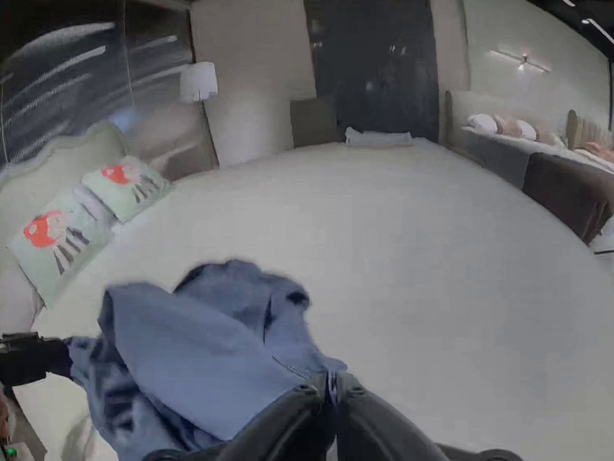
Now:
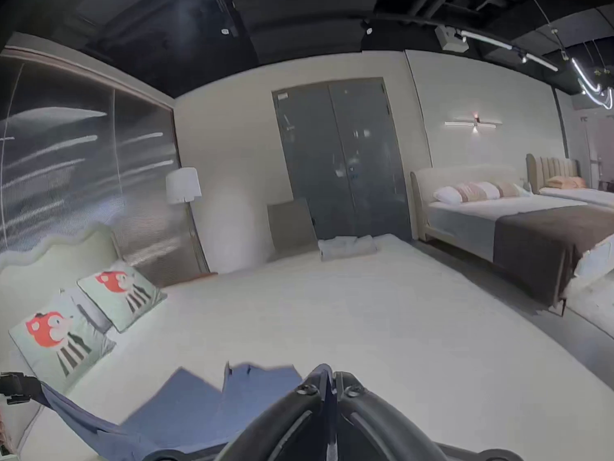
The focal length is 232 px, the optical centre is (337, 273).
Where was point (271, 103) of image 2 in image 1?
[301, 3]
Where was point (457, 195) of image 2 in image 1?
[493, 125]
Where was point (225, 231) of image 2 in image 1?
[241, 131]
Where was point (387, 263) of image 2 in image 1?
[420, 156]
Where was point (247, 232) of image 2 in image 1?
[264, 132]
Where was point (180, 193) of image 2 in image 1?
[195, 88]
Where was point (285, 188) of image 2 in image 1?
[309, 89]
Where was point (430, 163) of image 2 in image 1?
[469, 88]
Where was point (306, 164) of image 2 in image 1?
[335, 67]
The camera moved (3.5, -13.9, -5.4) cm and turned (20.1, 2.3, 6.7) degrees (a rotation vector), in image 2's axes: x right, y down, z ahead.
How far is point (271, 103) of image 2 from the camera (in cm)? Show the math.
In image 1: (301, 3)
Lens distortion: too large to triangulate
Estimated depth ≈ 230.5 cm
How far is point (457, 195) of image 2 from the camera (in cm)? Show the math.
In image 1: (493, 125)
Lens distortion: too large to triangulate
Estimated depth ≈ 233.6 cm
